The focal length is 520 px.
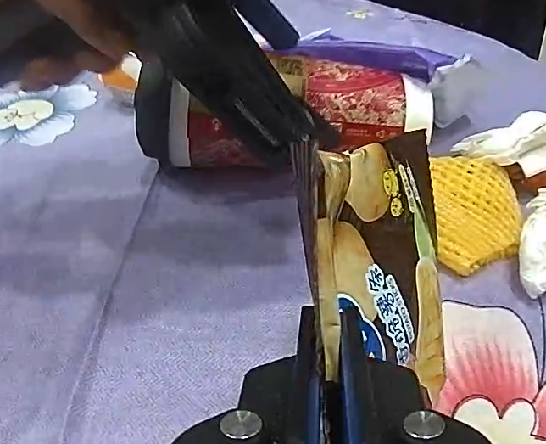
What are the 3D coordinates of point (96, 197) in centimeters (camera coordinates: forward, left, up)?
(32.8, 11.6, 1.5)

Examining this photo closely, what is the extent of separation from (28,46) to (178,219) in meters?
0.14

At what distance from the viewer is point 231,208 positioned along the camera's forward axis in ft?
1.04

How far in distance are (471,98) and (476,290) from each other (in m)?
0.15

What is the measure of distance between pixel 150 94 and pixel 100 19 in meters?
0.14

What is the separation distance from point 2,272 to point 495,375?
10.48 inches

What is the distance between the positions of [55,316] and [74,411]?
0.06 m

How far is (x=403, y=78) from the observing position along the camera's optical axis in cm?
31.7

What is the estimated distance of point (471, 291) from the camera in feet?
0.85

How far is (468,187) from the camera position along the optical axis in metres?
0.30

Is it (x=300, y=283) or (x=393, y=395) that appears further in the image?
(x=300, y=283)

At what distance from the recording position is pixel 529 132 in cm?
30.1

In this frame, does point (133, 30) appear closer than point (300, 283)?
Yes

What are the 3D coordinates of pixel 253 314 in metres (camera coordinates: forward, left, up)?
(0.252, 0.010, -0.045)

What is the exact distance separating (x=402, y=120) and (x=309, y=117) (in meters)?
0.09

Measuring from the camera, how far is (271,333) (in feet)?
0.80

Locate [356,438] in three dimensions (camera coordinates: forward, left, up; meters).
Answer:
(0.080, -0.013, -0.036)

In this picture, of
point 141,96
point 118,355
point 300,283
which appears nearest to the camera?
point 118,355

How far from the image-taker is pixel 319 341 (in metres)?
0.11

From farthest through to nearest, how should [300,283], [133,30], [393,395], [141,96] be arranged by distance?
[141,96] → [300,283] → [133,30] → [393,395]

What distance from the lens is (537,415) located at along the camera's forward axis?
198 millimetres

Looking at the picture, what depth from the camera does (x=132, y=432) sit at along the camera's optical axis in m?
0.20

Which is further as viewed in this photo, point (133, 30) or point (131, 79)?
point (131, 79)
